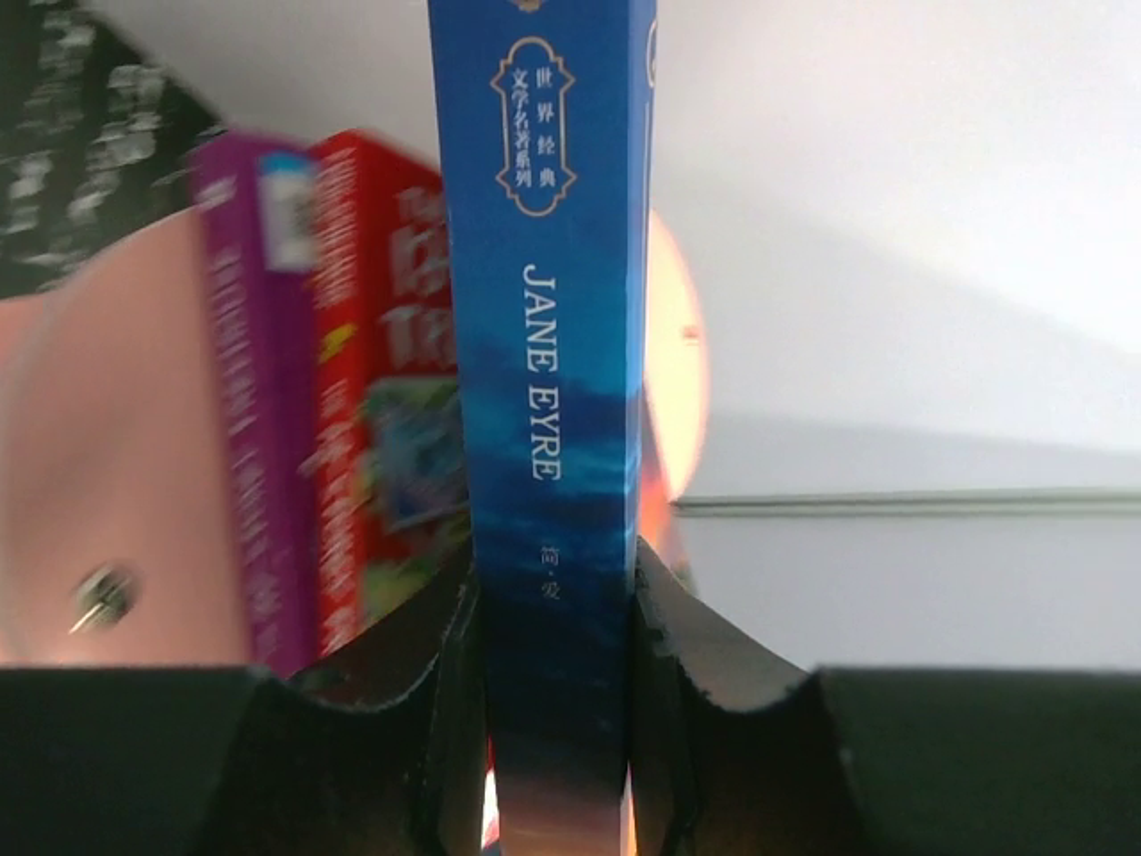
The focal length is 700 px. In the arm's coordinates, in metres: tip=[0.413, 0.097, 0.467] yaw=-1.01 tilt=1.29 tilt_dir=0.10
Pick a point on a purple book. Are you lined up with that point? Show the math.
Purple book: at (252, 179)
Spot straight below the gripper: (409, 527)
Gap right in the image ≈ -0.039 m
Gap up in the image ≈ 0.081 m
Image right, in the arm's axes = (cos(yaw), sin(yaw)) = (cos(-1.01), sin(-1.01)) = (0.532, -0.847)
Image up, in the arm's axes = (-sin(yaw), cos(yaw)) = (0.847, 0.532)
Move = gap right × image right + gap up × image up = -0.039 × (0.532, -0.847) + 0.081 × (0.847, 0.532) = (0.048, 0.076) m
New position = tip + move = (0.413, 0.097) + (0.048, 0.076) = (0.461, 0.173) m
Distance to move = √(0.048² + 0.076²) = 0.090 m
Lined up (within 0.02 m)? 0.090 ≥ 0.02, so no
